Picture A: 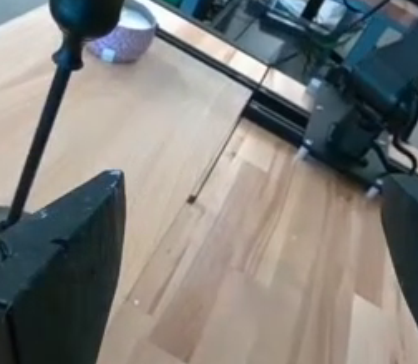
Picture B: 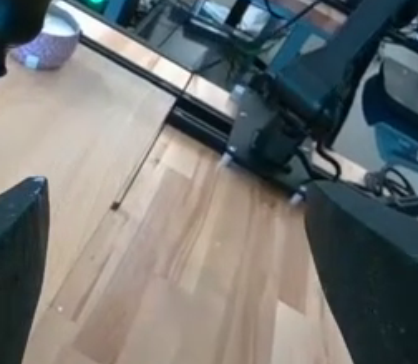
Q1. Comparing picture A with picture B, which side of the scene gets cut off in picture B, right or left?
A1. left

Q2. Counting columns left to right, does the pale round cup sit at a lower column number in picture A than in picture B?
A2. no

